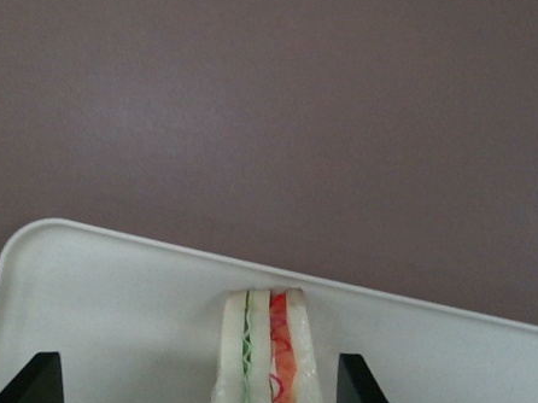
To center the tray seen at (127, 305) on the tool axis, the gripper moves 55 millimeters to the left and 26 millimeters down.
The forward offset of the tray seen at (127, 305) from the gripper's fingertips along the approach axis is 119 millimeters.
